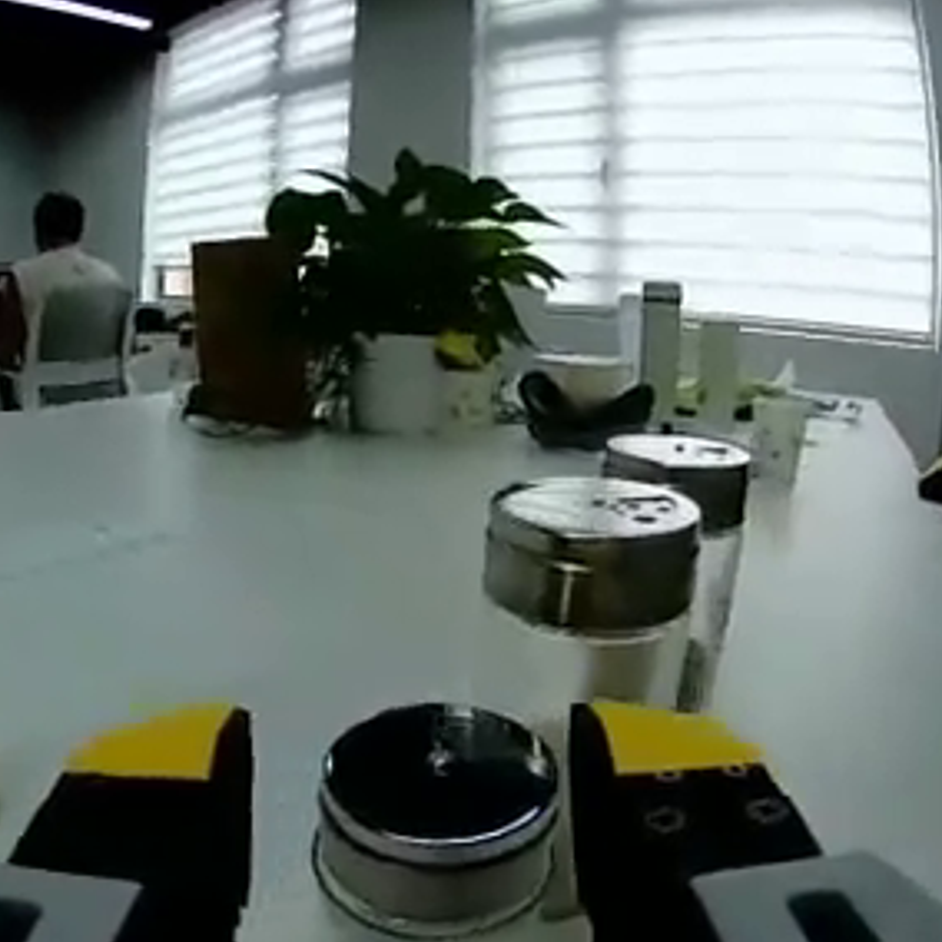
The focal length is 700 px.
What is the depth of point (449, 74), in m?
2.631
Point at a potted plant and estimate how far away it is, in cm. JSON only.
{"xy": [419, 260], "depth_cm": 85.4}
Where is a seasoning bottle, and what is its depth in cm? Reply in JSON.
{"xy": [436, 791], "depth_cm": 10.3}
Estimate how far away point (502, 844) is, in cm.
9.3
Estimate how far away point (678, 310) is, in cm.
100.2
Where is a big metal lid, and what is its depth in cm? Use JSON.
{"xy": [708, 469], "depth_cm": 20.9}
